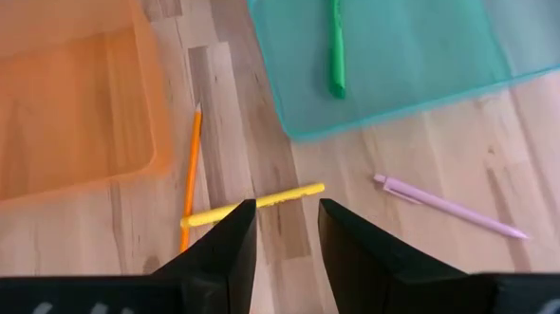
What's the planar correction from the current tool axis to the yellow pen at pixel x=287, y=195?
Go 12 mm to the right and 78 mm down.
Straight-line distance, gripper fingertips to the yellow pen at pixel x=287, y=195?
My estimate: 179 mm.
